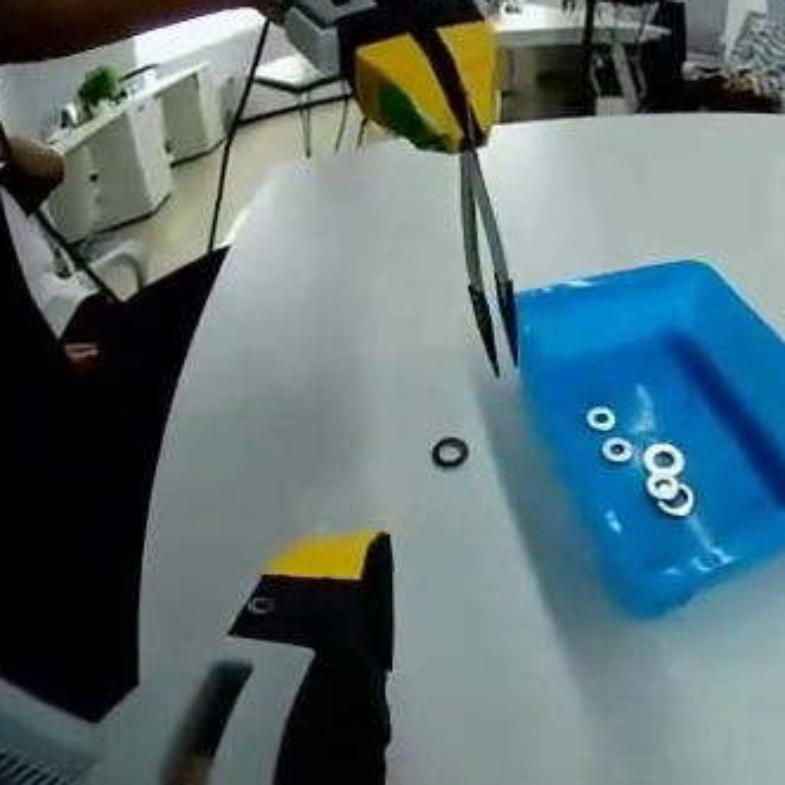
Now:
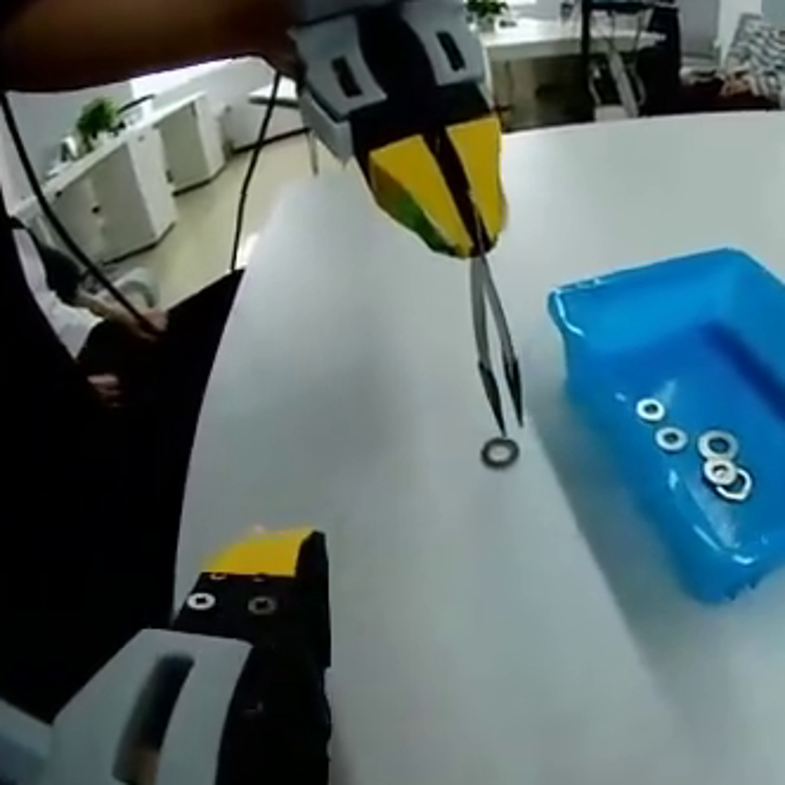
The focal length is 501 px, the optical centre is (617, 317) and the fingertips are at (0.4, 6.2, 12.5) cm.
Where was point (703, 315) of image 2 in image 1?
[665, 325]
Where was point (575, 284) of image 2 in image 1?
[541, 289]
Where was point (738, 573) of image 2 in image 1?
[670, 591]
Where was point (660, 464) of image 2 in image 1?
[604, 476]
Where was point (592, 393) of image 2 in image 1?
[543, 400]
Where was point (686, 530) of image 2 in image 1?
[621, 546]
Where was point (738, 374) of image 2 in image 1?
[694, 387]
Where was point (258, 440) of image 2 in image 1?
[229, 435]
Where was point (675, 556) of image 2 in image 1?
[609, 571]
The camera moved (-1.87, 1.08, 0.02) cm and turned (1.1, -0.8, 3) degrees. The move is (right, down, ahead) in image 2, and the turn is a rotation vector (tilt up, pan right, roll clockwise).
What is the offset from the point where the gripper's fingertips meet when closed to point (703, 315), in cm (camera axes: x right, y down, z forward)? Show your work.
Same point in image 1: (665, 325)
Lens distortion: small
Without the rotation = (665, 325) rotated by (-1.1, 0.8, -3) degrees = (673, 332)
Disparity in x = 673 - 703 = -30 px
Pixels from centre = 673 - 617 = 56 px
Depth = (focal length * move right - pixels from centre * move ahead) / disparity = (501 * (-1.87) - 56 * 0.02) / (-30) = (-936.87 - 1.12) / (-30) = -937.99 / (-30) = 31.3 cm
Right of the camera = (x - centre x) * depth / focal length = (703 - 617) * 31.3 / 501 = 5.4 cm
Down from the camera = (y - centre y) * depth / focal length = (315 - 317) * 31.3 / 501 = -0.1 cm
From the fingertips = (right, down, depth) - fingertips = (5.4, -0.1, 31.3) - (0.4, 6.2, 12.5) = (5.0, -6.3, 18.8) cm
Between the fingers? no
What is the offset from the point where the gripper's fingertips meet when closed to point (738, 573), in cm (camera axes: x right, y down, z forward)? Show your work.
Same point in image 1: (670, 591)
Lens distortion: too large to triangulate
Estimated depth ~ 13.9 cm
Right of the camera ~ 3.8 cm
Down from the camera ~ 8.0 cm
From the fingertips = (right, down, depth) - fingertips = (3.8, 8.0, 13.9) - (0.4, 6.2, 12.5) = (3.4, 1.8, 1.4) cm
Between the fingers? no
